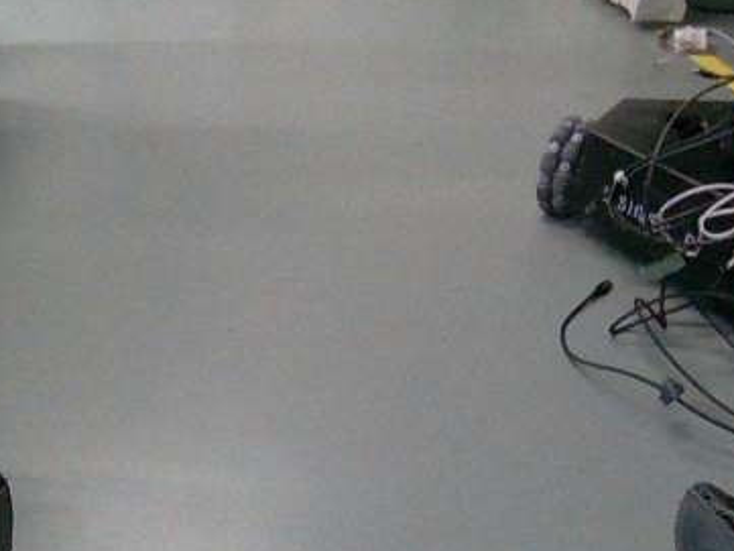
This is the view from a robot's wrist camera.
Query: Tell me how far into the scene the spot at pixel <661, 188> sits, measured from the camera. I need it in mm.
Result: Around 1043 mm.
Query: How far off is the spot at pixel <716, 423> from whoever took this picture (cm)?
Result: Around 86.6 cm.
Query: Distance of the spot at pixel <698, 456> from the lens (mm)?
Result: Around 823 mm.
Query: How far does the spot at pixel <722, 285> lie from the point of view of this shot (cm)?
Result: Around 98.0 cm.
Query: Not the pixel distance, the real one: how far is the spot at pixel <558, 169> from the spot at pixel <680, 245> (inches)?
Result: Around 9.4 in.
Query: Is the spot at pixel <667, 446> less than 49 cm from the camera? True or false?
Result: False.
